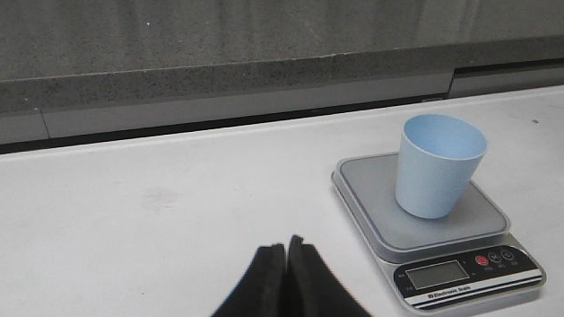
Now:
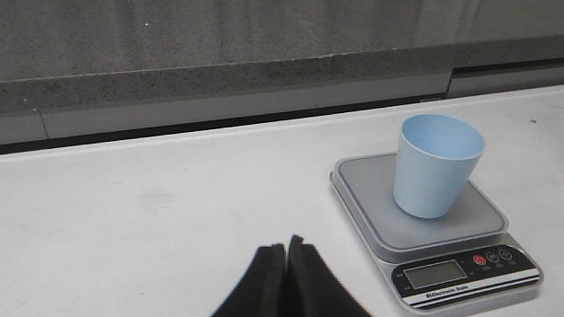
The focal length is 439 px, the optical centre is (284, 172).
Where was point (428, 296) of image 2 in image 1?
[430, 297]
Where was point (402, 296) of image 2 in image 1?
[404, 297]
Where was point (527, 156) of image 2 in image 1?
[529, 156]
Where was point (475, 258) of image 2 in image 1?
[477, 258]
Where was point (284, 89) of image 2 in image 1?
[286, 89]
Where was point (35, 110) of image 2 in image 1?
[36, 110]
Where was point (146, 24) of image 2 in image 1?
[148, 24]
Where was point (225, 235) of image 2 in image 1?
[226, 235]
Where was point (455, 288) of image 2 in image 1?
[458, 289]
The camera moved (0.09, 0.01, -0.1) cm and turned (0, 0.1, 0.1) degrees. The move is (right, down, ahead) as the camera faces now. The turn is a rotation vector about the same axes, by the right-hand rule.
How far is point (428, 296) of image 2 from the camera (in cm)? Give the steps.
In image 1: (430, 297)
Lens distortion: small
With the camera's turn undone = (430, 297) rotated by (0, -0.1, -0.1) degrees = (429, 297)
Parallax in x = 429 - 428 = 1 px, too small to triangulate
Depth ~ 38.2 cm
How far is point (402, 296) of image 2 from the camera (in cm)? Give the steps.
In image 1: (404, 297)
Lens distortion: small
With the camera's turn undone = (404, 297) rotated by (0, -0.1, -0.1) degrees = (403, 297)
Parallax in x = 403 - 402 = 1 px, too small to triangulate
Depth ~ 38.1 cm
